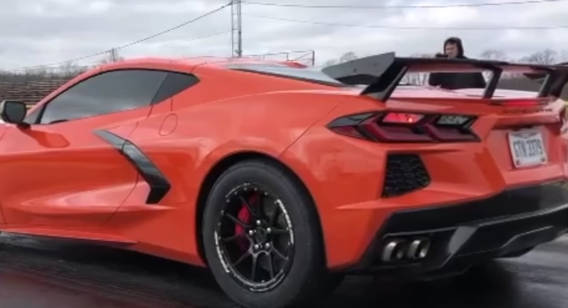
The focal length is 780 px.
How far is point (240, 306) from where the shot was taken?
4.13m

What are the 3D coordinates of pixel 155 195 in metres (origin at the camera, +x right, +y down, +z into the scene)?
(-0.73, 0.24, 4.44)

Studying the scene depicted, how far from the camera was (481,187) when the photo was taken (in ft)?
11.9

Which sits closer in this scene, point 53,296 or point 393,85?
point 393,85

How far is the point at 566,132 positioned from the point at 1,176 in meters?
3.79

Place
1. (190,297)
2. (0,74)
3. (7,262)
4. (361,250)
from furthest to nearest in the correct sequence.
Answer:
(0,74) > (7,262) > (190,297) > (361,250)

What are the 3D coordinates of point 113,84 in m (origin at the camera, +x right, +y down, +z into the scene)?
(-1.10, -0.45, 5.01)

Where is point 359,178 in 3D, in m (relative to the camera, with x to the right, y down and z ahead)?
(0.34, 0.11, 3.56)

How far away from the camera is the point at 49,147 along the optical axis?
5185mm

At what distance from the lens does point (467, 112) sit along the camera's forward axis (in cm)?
371

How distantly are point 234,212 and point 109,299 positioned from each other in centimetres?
93

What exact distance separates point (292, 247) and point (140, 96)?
1.56 m

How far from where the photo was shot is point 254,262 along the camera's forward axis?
4046mm

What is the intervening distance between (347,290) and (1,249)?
113 inches

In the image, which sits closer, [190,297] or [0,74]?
[190,297]

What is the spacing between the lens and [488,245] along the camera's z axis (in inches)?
147

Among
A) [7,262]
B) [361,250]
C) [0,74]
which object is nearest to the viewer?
[361,250]

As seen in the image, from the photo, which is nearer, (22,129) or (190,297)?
(190,297)

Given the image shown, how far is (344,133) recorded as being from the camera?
364cm

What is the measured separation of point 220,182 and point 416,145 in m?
1.09

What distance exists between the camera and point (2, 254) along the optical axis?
18.7 ft

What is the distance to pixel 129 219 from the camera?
4628 mm

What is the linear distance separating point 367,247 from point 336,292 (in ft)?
3.13
